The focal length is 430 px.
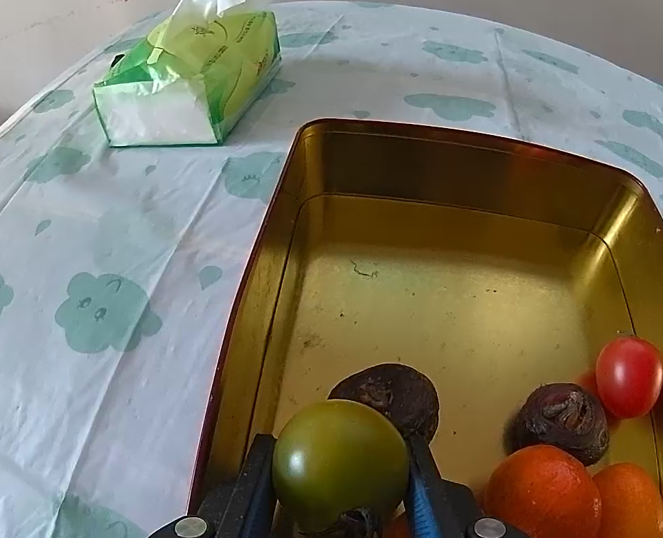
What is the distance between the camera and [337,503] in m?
0.085

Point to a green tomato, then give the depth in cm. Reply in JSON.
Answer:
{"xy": [339, 463], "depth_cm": 8.8}

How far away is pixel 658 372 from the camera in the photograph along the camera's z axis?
5.22 inches

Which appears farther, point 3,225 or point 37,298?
point 3,225

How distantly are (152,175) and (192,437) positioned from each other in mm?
171

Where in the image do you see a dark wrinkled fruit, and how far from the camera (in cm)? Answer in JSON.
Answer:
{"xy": [391, 397], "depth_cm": 13.0}

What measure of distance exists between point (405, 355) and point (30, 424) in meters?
0.170

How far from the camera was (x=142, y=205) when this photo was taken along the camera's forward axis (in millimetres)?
230

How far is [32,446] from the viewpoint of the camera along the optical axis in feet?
0.460

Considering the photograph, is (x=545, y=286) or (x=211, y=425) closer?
(x=211, y=425)

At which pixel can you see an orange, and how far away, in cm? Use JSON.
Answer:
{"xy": [544, 494], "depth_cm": 9.7}

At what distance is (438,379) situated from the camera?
161 mm

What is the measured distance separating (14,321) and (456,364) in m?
0.224

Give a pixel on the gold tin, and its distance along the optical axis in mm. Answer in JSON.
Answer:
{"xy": [253, 297], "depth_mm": 139}

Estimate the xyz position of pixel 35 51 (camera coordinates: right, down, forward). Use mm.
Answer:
(-875, -700, 934)

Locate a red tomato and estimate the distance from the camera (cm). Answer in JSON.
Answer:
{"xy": [628, 377], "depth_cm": 13.4}

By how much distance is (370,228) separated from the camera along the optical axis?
0.210 metres

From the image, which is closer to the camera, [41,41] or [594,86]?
[594,86]

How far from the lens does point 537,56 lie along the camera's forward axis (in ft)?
1.281

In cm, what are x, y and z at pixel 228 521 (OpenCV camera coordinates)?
(-2.1, 5.0, 7.3)

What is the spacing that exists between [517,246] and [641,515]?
0.468 ft

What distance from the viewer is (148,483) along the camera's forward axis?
13.4 centimetres
